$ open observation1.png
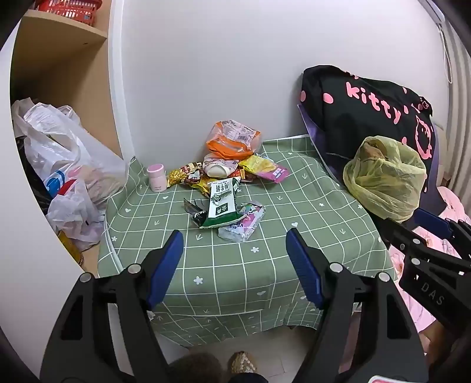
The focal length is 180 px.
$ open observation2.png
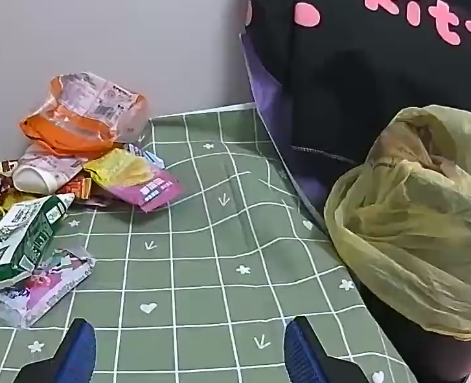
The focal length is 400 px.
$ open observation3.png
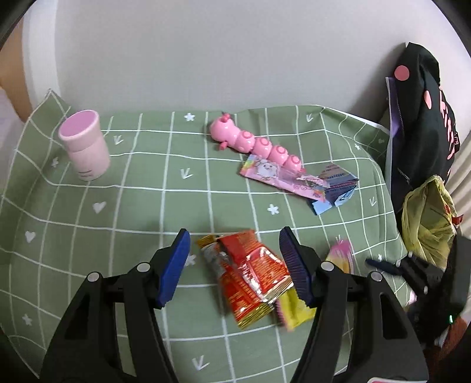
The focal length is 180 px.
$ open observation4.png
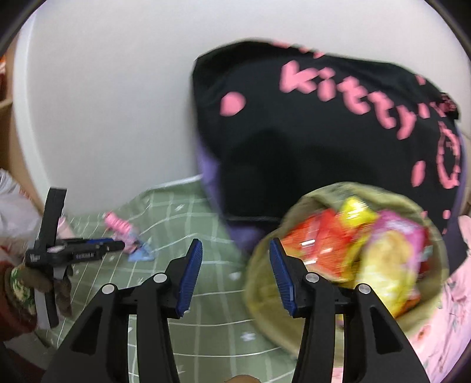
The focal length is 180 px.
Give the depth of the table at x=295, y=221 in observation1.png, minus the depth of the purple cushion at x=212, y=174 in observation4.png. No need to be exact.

0.05 meters

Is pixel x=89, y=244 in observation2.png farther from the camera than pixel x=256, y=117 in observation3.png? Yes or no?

Yes

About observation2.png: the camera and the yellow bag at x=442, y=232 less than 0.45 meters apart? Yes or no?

Yes

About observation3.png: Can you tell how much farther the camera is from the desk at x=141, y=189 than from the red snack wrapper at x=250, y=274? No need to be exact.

0.05 meters

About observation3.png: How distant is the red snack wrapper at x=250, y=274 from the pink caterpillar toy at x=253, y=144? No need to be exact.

0.17 meters

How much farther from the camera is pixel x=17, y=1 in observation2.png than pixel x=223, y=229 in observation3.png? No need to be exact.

0.28 meters

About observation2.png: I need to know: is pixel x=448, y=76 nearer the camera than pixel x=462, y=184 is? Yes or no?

No

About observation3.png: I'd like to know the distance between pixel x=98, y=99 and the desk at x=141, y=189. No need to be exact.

0.17 meters

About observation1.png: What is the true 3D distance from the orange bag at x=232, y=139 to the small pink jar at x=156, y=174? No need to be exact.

0.24 meters

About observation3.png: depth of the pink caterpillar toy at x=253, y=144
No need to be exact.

0.24 meters

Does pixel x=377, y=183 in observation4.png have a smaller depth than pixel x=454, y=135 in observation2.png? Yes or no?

Yes

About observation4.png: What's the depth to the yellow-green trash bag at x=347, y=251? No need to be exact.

0.14 meters

